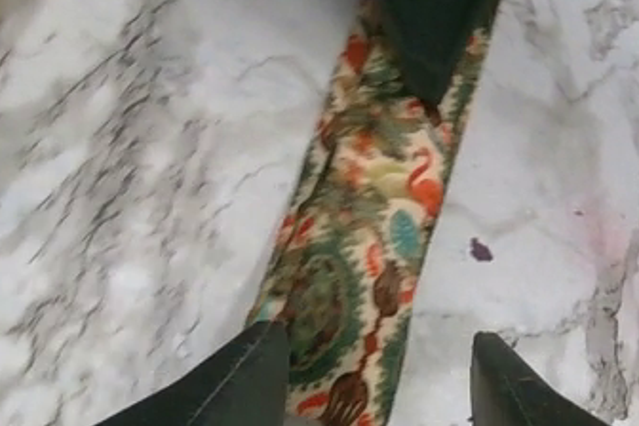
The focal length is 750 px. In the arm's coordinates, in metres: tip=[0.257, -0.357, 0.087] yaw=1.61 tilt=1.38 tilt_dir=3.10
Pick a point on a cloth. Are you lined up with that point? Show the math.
Cloth: pixel (362, 219)
Where the gripper would land if it went straight down: (298, 420)
Error right in the picture ≈ 0.012 m
Error up in the picture ≈ 0.057 m
Picture right, in the arm's axes = (cos(yaw), sin(yaw)) = (cos(1.61), sin(1.61)) = (-0.039, 0.999)
Picture up, in the arm's axes = (-sin(yaw), cos(yaw)) = (-0.999, -0.039)
Move = error right * picture right + error up * picture up = 0.012 * (-0.039, 0.999) + 0.057 * (-0.999, -0.039) = (-0.057, 0.010) m
New position = tip + move = (0.257, -0.357) + (-0.057, 0.010) = (0.200, -0.347) m
Length of the move = sqrt((-0.057)^2 + 0.010^2) = 0.058 m
Lined up (within 0.02 m)? 0.058 >= 0.02, so no
